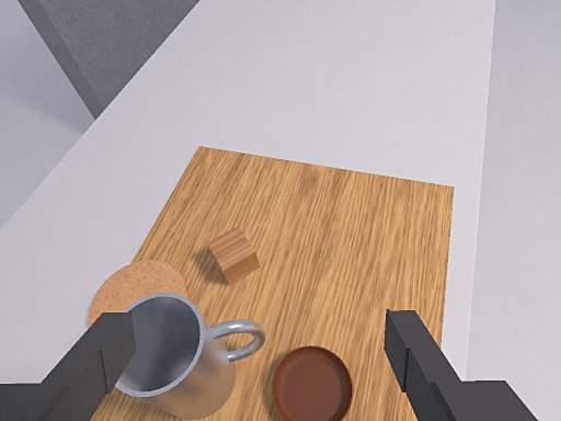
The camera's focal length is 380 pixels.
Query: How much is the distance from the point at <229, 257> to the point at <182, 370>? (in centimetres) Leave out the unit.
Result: 11.0
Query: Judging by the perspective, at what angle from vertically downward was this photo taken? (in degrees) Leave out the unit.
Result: 36
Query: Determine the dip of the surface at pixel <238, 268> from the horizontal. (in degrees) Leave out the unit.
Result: 89
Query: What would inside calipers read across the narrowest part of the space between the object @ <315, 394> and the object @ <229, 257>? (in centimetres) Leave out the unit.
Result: 9.4
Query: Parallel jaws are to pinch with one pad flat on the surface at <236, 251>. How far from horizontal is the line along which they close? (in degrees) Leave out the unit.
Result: 90
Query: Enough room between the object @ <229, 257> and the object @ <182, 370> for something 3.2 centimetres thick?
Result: yep
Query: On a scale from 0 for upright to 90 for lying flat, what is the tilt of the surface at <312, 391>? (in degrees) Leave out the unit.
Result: 90
